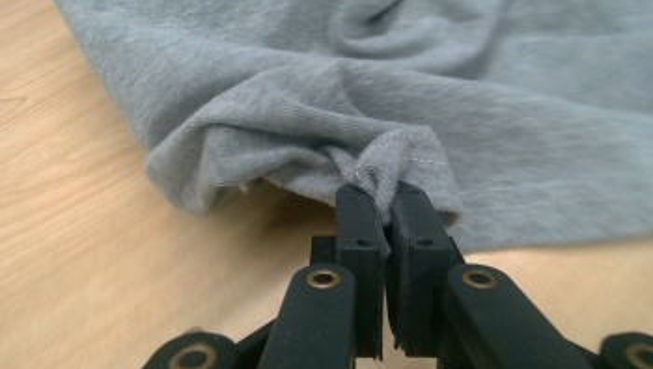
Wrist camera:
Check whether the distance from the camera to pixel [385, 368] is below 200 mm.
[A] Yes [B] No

[A]

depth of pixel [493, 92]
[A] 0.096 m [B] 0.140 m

[B]

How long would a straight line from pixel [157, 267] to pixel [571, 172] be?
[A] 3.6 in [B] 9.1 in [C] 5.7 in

[C]

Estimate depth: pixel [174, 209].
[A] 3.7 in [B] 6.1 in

[B]

